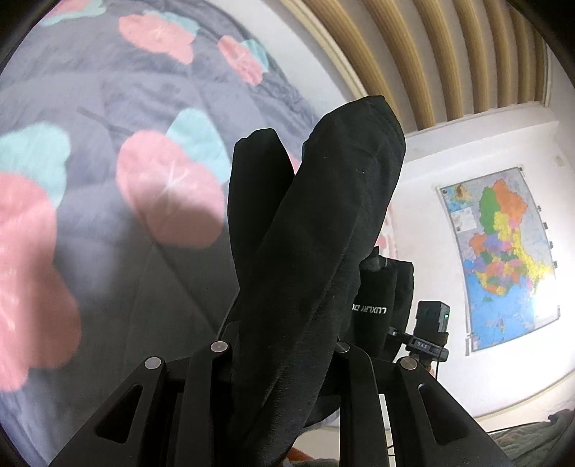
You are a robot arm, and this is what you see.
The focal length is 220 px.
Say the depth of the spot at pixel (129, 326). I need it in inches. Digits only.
8.0
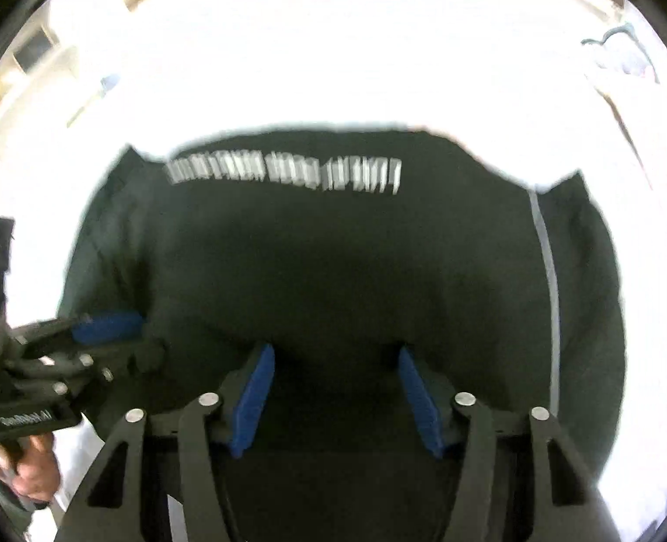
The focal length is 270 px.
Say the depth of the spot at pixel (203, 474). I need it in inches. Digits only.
1.9
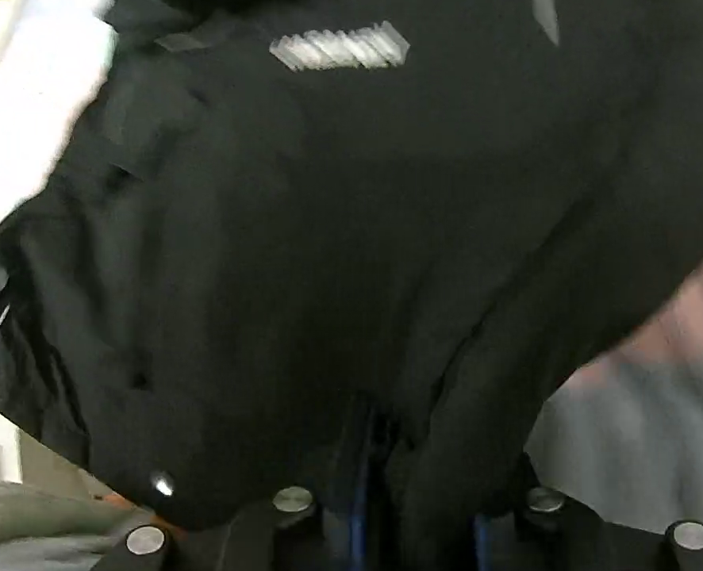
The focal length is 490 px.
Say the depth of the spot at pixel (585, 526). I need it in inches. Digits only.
2.6
